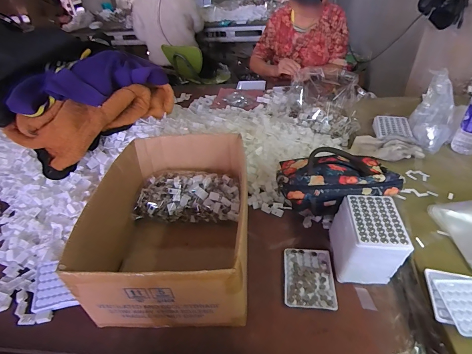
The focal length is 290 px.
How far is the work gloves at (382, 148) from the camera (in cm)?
79.6
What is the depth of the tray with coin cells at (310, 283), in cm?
57.5
